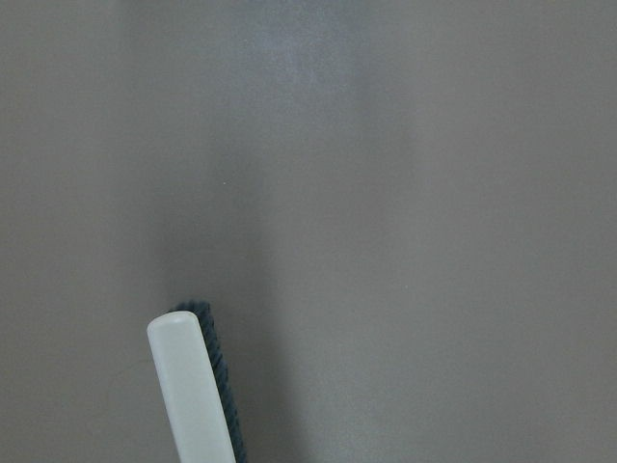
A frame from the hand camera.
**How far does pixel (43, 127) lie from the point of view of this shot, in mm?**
380 mm.

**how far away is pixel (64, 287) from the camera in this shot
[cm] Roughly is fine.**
38 cm.

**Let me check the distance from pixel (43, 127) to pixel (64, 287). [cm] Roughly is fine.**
14 cm.

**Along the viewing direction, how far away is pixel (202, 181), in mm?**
375 mm.

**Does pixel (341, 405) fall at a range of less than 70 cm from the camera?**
Yes.

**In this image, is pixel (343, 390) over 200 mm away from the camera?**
Yes.

